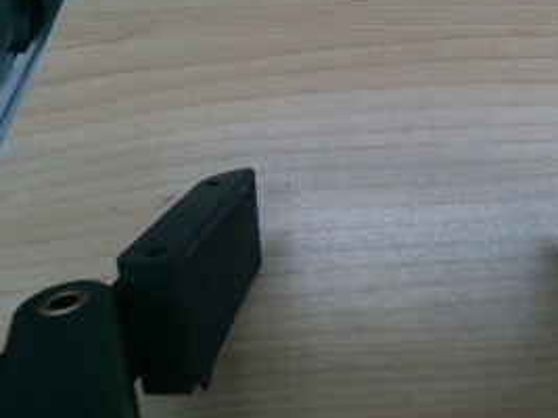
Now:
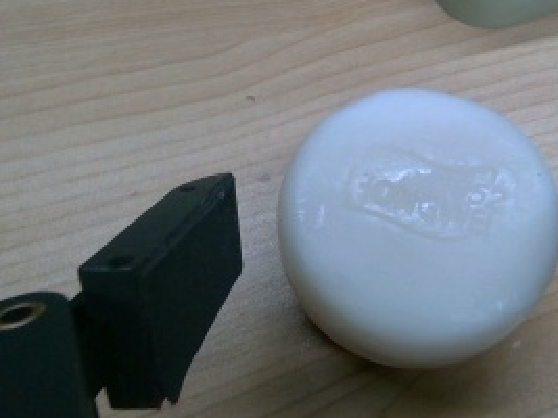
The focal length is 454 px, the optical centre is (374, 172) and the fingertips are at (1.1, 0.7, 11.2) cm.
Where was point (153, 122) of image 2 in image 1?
out of view
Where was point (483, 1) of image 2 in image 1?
out of view
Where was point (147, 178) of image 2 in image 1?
out of view
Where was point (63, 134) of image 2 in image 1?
[477, 90]
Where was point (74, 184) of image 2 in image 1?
[498, 148]
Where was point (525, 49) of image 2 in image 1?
out of view
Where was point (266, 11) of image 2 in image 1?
out of view
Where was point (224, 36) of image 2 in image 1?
out of view
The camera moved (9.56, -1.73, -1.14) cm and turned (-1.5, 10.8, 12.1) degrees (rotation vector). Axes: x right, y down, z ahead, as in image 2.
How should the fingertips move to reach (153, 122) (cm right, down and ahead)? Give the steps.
Match in image 1: out of view, so can't triangulate
Depth by eye ≈ 14.4 cm
Right of the camera = (x − centre x) × depth / focal length = (153 − 374) × 14.4 / 454 = -7.0 cm
Down from the camera = (y − centre y) × depth / focal length = (122 − 172) × 14.4 / 454 = -1.6 cm
From the fingertips = (right, down, depth) − fingertips = (-7.0, -1.6, 14.4) − (1.1, 0.7, 11.2) = (-8.1, -2.3, 3.2) cm
Is that point where the fingertips would close? no
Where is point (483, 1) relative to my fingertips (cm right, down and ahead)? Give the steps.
Match in image 1: out of view, so can't triangulate
Depth by eye ≈ 16.0 cm
Right of the camera = (x − centre x) × depth / focal length = (483 − 374) × 16.0 / 454 = 3.8 cm
Down from the camera = (y − centre y) × depth / focal length = (1 − 172) × 16.0 / 454 = -6.0 cm
From the fingertips = (right, down, depth) − fingertips = (3.8, -6.0, 16.0) − (1.1, 0.7, 11.2) = (2.7, -6.7, 4.8) cm
Is that point where the fingertips would close? no
